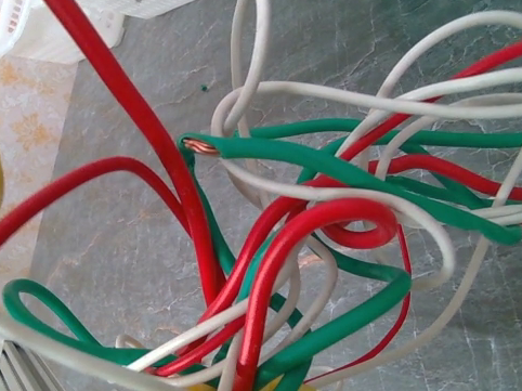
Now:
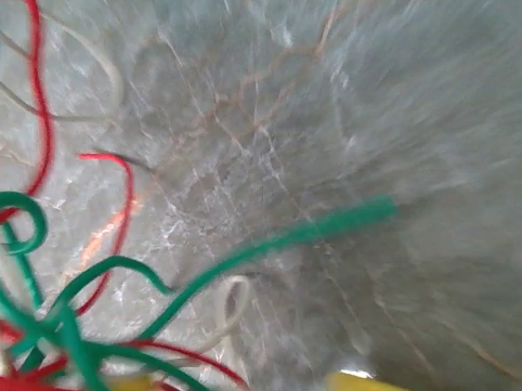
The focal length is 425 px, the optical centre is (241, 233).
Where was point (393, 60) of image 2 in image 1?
out of view
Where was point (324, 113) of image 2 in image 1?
out of view
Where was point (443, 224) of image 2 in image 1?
out of view
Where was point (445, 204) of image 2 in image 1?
out of view
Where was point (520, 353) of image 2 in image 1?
out of view
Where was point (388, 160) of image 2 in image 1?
out of view
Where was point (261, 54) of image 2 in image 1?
out of view
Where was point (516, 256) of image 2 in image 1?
out of view
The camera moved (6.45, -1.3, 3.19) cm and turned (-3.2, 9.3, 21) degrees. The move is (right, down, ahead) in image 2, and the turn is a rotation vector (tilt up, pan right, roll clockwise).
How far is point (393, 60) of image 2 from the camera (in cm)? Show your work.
In image 1: out of view, so can't triangulate
Depth ≈ 8.5 cm
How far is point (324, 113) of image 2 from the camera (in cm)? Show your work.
In image 1: out of view, so can't triangulate
Depth ≈ 9.7 cm
